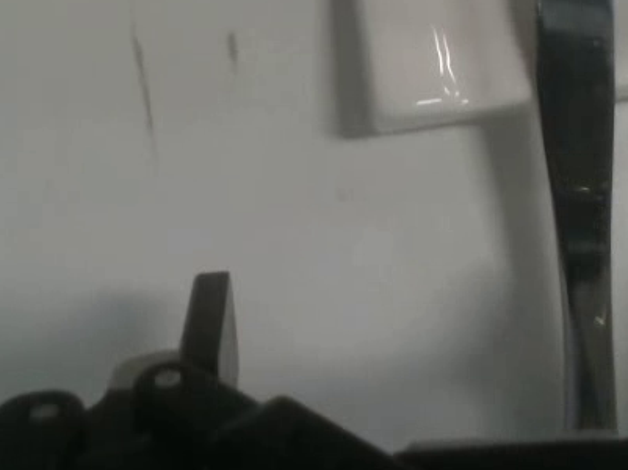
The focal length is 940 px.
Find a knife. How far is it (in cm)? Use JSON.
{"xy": [575, 88], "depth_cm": 21.7}
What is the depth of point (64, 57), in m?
0.241
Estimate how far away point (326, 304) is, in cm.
23.3
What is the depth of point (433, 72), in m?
0.218
